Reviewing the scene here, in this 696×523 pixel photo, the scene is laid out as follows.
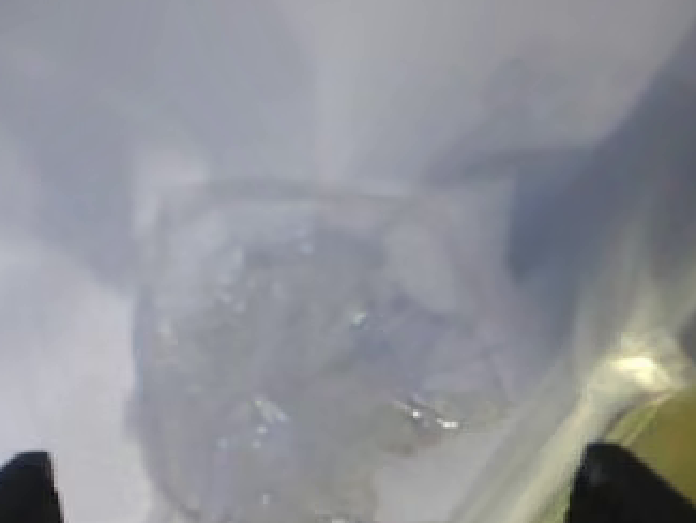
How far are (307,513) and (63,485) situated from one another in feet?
0.13

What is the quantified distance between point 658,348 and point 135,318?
8.4cm

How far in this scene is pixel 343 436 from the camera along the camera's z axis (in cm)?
17.2

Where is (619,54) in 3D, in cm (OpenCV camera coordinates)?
(4.0, -3.0, 15.6)

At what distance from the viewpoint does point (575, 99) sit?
0.16m

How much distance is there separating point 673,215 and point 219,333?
2.88 inches

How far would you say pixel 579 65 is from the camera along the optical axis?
15.6cm

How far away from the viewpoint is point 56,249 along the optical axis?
0.16m

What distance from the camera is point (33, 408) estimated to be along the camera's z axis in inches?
6.62

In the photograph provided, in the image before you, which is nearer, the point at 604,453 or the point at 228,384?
the point at 604,453

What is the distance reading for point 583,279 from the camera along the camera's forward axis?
16.7 cm

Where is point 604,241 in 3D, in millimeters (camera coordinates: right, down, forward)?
(40, -3, 165)

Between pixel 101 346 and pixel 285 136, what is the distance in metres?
0.04

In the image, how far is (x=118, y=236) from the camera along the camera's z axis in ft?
0.52

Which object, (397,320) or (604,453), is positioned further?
(397,320)

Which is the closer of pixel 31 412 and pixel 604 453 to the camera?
pixel 604 453

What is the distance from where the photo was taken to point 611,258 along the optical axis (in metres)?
0.17

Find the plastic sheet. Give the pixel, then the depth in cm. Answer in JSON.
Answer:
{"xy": [296, 406], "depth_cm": 17.0}
